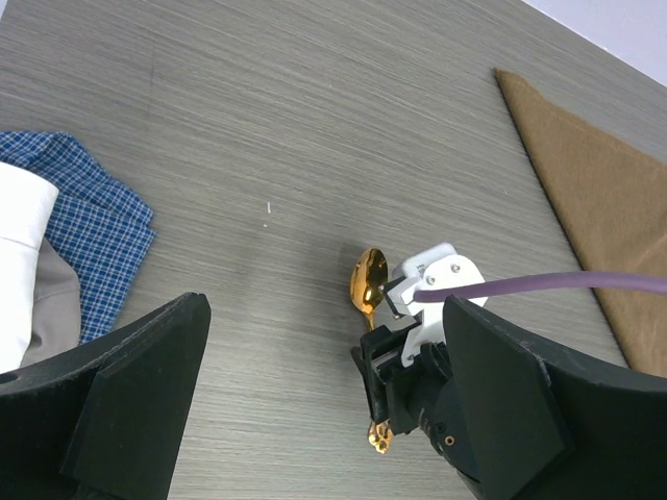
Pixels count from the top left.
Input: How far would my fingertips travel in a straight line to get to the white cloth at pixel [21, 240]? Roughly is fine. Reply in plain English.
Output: approx 0.24 metres
